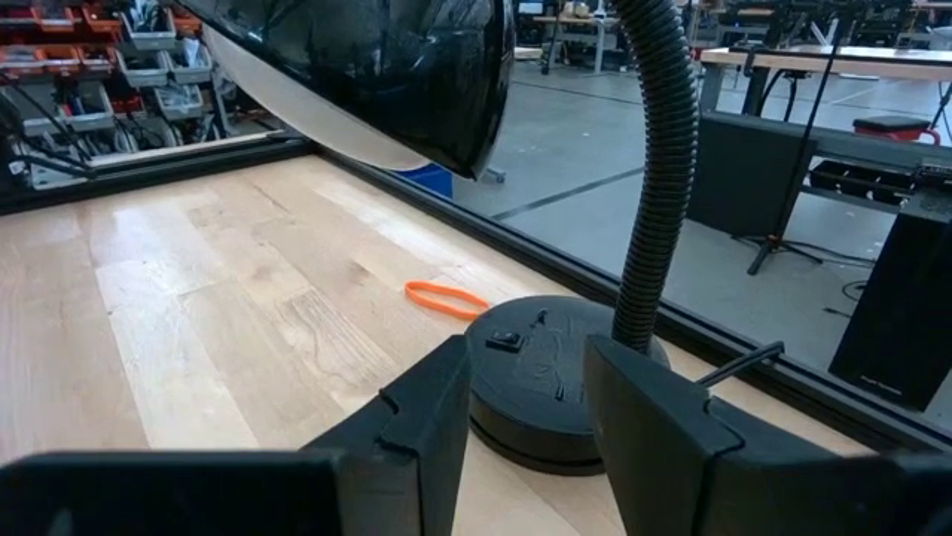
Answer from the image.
Query: how much further does the gripper need to advance to be level with the black lamp at pixel (378, 73)
Result: 6.6 cm
Query: How big is the sideways gap from the hand to the black lamp at pixel (378, 73), and which way?
Result: Left by 4.2 cm
Query: how much up/down does the arm need to go, in the tool frame, to face the black lamp at pixel (378, 73) straight on
Result: Up by 6.1 cm
